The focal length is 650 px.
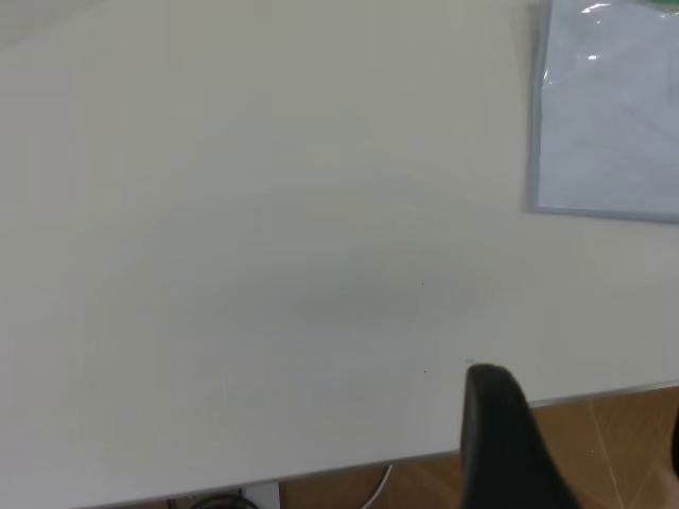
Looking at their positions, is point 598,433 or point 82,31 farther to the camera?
point 598,433

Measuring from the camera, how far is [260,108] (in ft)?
1.96

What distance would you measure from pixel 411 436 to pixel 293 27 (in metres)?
0.40

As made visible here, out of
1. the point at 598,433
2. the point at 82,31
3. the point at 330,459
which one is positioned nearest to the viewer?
the point at 330,459

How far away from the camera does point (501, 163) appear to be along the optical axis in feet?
1.83

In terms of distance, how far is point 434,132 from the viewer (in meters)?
0.57

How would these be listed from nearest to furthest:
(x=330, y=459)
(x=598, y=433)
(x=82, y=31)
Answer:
(x=330, y=459) < (x=82, y=31) < (x=598, y=433)

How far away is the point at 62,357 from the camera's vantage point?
51.1cm

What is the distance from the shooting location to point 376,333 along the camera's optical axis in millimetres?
503

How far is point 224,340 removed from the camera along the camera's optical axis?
1.667ft

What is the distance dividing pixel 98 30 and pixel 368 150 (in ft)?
1.00

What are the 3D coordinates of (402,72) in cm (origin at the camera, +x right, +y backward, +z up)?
(5.2, -60.2, 17.5)

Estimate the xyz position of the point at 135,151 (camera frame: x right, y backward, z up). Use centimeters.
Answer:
(-19.0, -58.7, 10.0)

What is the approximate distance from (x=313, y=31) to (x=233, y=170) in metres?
0.17

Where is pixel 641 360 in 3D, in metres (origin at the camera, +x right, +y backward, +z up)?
(0.217, -0.483, -0.072)

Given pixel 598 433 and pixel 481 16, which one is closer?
pixel 481 16

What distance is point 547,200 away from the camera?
1.766 ft

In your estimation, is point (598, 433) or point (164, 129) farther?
point (598, 433)

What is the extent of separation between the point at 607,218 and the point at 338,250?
0.22 meters

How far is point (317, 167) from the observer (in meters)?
0.57

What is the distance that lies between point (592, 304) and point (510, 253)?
7.2 cm

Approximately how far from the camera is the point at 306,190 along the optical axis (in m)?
0.56

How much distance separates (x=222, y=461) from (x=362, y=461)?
3.96 inches
